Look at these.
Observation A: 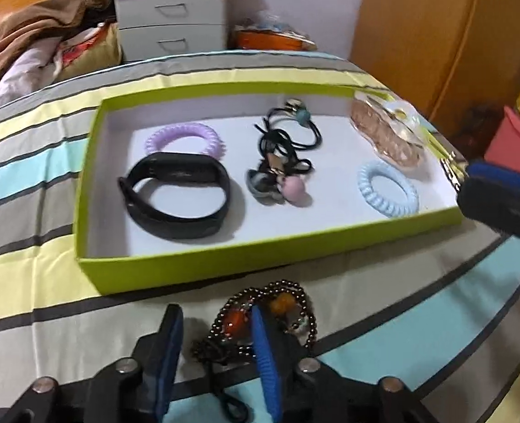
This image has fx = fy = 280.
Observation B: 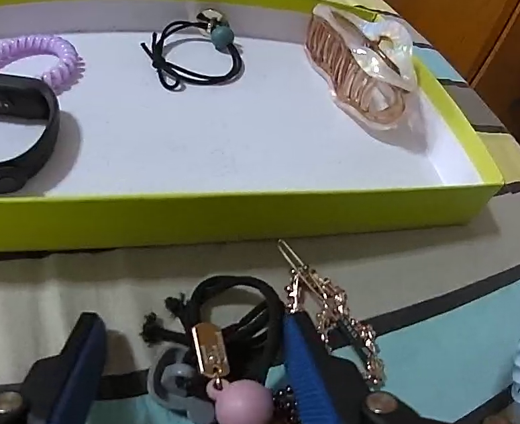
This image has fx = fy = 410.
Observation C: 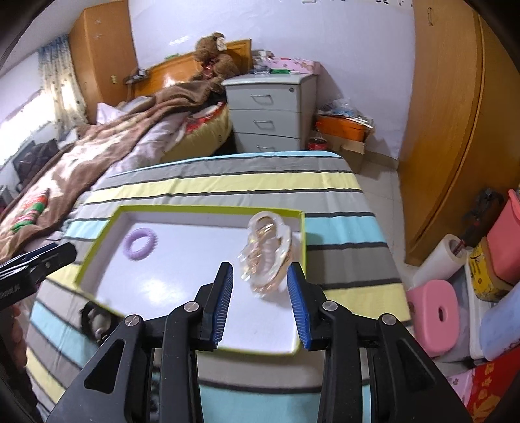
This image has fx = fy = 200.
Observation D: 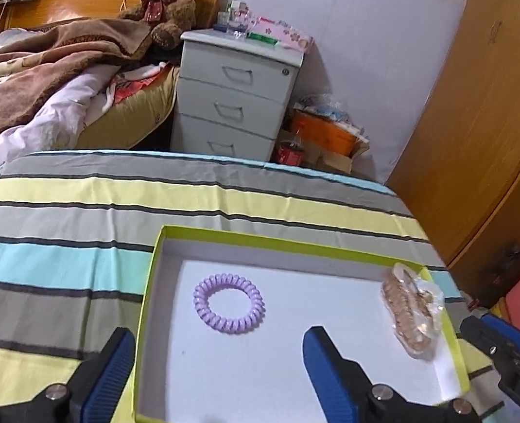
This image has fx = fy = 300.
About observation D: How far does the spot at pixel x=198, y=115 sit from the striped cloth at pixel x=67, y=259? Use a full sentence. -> In the real scene, the striped cloth at pixel x=67, y=259 and the spot at pixel x=198, y=115 are separated by 90.6 cm, point to point.
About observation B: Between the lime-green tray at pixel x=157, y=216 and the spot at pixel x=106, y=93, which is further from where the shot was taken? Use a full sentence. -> Measured from the camera, the farther of the spot at pixel x=106, y=93 and the lime-green tray at pixel x=157, y=216 is the spot at pixel x=106, y=93.
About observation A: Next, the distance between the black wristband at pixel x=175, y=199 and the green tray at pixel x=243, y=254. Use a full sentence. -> The actual distance between the black wristband at pixel x=175, y=199 and the green tray at pixel x=243, y=254 is close to 6.7 cm.
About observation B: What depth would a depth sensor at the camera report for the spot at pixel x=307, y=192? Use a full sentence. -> Measured from the camera, the spot at pixel x=307, y=192 is 13.2 cm away.
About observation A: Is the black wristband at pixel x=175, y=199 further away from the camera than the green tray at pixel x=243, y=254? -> yep
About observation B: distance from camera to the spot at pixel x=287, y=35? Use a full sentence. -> The distance between the lens and the spot at pixel x=287, y=35 is 24.8 cm.
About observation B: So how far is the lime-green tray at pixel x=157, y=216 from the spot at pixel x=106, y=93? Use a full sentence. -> The straight-line distance between the lime-green tray at pixel x=157, y=216 and the spot at pixel x=106, y=93 is 8.8 cm.
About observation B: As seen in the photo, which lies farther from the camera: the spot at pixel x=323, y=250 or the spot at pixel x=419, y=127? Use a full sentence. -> Out of the spot at pixel x=323, y=250 and the spot at pixel x=419, y=127, the one further from the camera is the spot at pixel x=419, y=127.
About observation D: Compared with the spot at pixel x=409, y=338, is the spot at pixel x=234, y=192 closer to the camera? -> nope
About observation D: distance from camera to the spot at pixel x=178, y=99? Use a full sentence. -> The spot at pixel x=178, y=99 has a depth from the camera of 99.5 cm.
